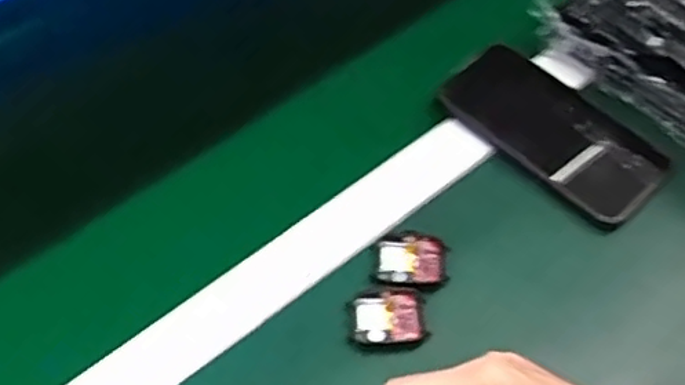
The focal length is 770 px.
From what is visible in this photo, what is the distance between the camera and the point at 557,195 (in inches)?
20.11

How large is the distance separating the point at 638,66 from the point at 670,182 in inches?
3.29

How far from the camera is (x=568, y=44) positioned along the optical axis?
0.563 m

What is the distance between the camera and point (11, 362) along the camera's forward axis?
0.554 m

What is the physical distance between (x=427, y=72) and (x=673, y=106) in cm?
18.6

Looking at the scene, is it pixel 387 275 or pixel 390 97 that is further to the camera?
pixel 390 97

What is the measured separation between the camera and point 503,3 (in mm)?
594

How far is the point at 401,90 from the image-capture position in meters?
0.614

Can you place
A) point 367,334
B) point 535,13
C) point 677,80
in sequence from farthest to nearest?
1. point 535,13
2. point 677,80
3. point 367,334

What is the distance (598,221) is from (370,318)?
16.2cm

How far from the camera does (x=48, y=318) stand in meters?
0.564

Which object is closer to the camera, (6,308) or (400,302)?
(400,302)

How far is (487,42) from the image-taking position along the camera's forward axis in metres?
0.604

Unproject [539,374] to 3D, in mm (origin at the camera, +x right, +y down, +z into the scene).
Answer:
(101, 93, 394)

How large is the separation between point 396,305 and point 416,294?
1.7 centimetres

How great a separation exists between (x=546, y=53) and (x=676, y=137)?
0.114m

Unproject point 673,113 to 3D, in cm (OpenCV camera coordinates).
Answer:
(22.5, -5.3, 52.6)

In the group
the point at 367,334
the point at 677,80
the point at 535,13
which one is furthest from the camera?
the point at 535,13

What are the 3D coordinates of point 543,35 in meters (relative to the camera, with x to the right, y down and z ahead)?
(0.150, -0.117, 0.575)

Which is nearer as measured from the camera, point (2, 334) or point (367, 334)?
point (367, 334)

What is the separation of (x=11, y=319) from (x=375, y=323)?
0.274 m

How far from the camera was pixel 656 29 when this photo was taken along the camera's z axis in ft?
1.660

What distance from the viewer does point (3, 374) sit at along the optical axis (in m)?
0.552
